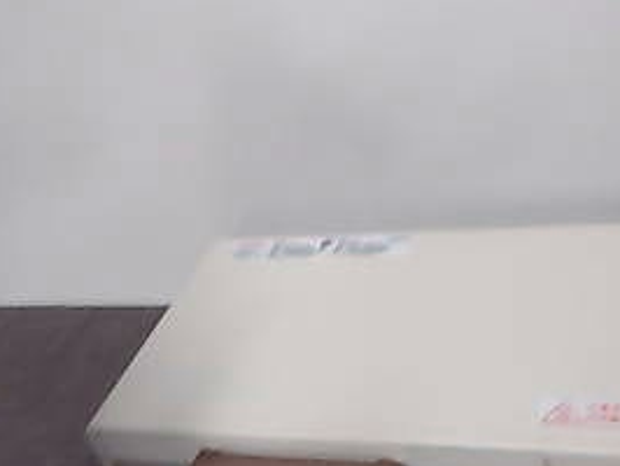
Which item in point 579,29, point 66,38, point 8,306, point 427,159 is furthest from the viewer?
point 8,306

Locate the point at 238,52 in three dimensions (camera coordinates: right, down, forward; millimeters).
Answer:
(-63, -160, 921)

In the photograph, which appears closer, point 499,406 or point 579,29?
point 499,406

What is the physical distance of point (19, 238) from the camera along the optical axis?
3.838 feet

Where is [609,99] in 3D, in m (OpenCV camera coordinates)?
(0.236, -0.106, 0.822)

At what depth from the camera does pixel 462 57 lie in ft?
2.776

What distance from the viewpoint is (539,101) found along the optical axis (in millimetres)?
845

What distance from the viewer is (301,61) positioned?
90.3 centimetres

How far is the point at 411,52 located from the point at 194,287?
268mm

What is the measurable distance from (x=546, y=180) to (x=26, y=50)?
0.504 metres

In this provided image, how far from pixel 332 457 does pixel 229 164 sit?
45.0 centimetres

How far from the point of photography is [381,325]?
66.9cm

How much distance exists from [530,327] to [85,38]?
1.772ft

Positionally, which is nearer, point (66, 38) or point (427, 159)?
point (427, 159)

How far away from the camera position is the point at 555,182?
0.885 metres

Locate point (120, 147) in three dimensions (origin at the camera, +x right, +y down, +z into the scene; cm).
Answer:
(-18.8, -8.4, 103.8)

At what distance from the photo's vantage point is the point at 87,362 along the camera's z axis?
1101 mm

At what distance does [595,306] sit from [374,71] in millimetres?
337

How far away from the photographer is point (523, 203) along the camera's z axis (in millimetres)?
910

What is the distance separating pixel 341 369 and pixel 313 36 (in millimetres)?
346

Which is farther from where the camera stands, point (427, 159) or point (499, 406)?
point (427, 159)

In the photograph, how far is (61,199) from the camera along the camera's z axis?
1.109m

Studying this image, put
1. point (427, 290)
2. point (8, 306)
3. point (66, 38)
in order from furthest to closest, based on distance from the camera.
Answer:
point (8, 306), point (66, 38), point (427, 290)
